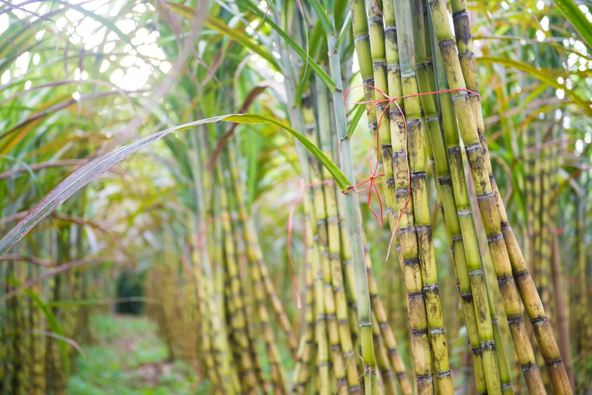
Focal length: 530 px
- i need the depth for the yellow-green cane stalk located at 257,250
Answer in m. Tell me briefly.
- I'd say 2.02 meters.
